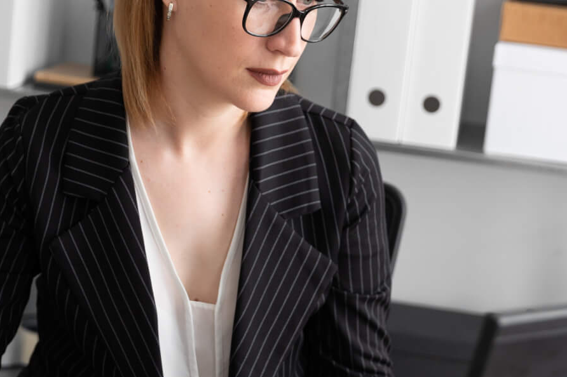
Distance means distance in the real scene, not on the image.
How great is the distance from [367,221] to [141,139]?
0.29 meters

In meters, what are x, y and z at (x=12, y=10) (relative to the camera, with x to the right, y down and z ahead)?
(-0.49, -0.32, 2.23)

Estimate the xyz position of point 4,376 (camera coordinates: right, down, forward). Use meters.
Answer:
(-0.55, 0.37, 2.41)

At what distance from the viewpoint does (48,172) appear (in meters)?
1.42

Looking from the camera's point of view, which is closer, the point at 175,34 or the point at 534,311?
the point at 534,311

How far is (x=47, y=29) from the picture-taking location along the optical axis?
2435 millimetres

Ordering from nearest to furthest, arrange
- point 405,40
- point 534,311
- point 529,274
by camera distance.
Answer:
1. point 534,311
2. point 405,40
3. point 529,274

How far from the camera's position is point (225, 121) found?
150cm

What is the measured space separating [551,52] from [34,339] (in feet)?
3.65

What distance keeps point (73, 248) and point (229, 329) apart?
208mm

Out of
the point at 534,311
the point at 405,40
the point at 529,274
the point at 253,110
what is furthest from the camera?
the point at 529,274

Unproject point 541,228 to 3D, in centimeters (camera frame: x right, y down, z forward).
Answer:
(53, 8, 251)

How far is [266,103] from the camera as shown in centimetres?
140

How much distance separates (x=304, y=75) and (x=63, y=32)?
1.69 ft

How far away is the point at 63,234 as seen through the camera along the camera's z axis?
1398 mm

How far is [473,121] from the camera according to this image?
247cm

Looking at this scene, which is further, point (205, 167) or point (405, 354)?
point (405, 354)

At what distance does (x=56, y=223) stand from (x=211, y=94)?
24 centimetres

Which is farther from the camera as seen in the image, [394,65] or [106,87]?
[394,65]

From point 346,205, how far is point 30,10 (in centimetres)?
104

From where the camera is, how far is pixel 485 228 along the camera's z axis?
2.53 meters

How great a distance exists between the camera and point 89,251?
1.40m

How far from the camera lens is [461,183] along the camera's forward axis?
99.5 inches
